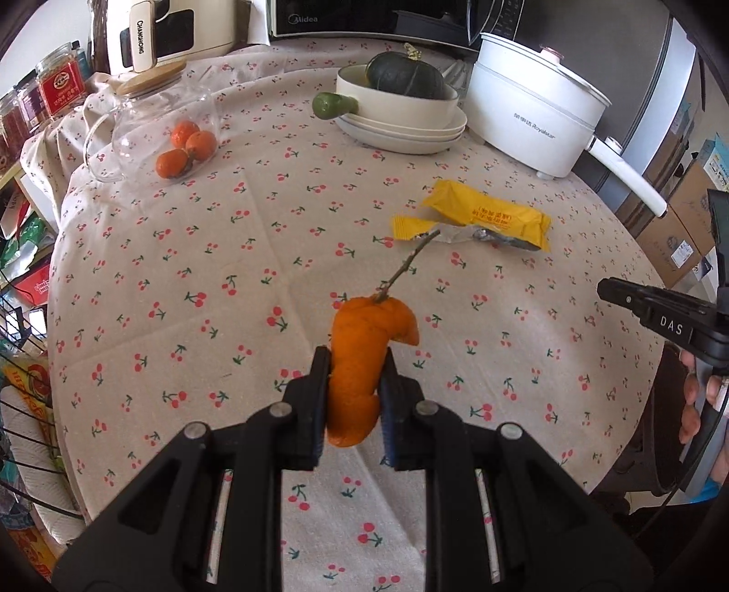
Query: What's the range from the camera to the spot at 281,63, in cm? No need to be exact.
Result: 31 centimetres
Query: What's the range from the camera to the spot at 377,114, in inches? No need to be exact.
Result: 10 inches
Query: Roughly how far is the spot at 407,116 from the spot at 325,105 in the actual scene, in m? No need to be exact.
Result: 0.08 metres
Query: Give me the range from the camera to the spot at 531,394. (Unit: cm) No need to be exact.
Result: 16 centimetres
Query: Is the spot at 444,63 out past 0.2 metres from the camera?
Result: yes
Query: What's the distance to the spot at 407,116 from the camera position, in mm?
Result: 247 millimetres
